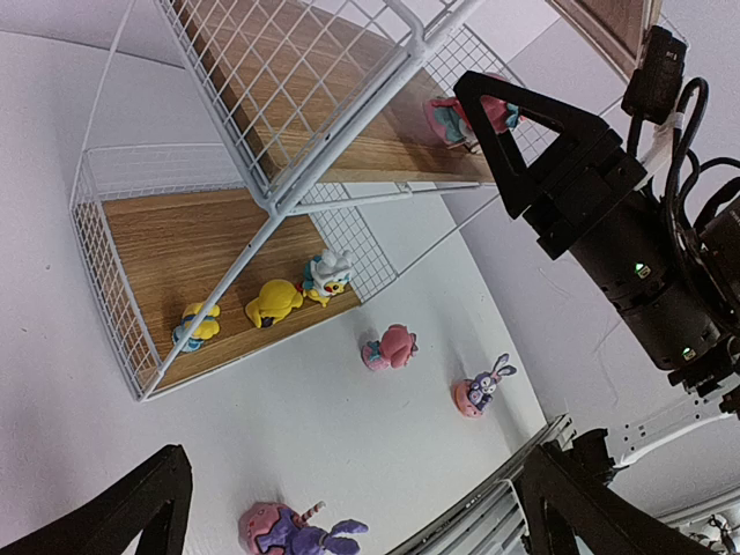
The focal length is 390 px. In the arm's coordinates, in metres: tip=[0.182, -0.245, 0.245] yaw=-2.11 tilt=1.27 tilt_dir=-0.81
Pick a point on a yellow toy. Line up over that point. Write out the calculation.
Yellow toy: at (279, 297)
Where the gripper would land: (146, 503)
Error right in the picture ≈ 0.058 m
Error up in the picture ≈ 0.191 m
Picture right, in the arm's axes = (cos(yaw), sin(yaw)) = (cos(-2.11), sin(-2.11)) = (-0.513, -0.858)
Picture up, in the arm's axes = (-sin(yaw), cos(yaw)) = (0.858, -0.513)
Move = error right × picture right + error up × picture up = 0.058 × (-0.513, -0.858) + 0.191 × (0.858, -0.513) = (0.134, -0.148) m
New position = tip + move = (0.182, -0.245) + (0.134, -0.148) = (0.316, -0.393) m
Length of the move = √(0.134² + (-0.148)²) = 0.200 m
Lined up before moving (within 0.02 m)? 0.200 ≥ 0.02, so no
